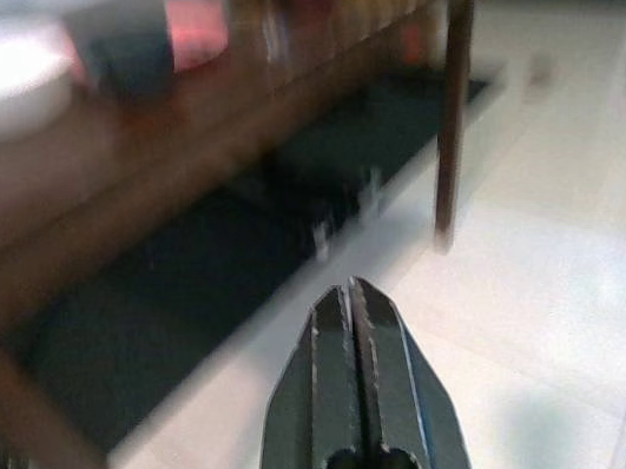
1. between the point at (447, 38) and the point at (11, 233) which is further from camera
The point at (447, 38)
2. Looking at this photo, what's the depth of the point at (96, 91), in mm? Don't use digits.
Four hundred seventy-six millimetres
3. Where along the depth axis is the point at (443, 250), counting from the camera, in mm? Don't use digits.
One thousand two hundred fifty-six millimetres
4. is the camera less than 900 millimetres away from the point at (150, 137)
(yes/no)
Yes
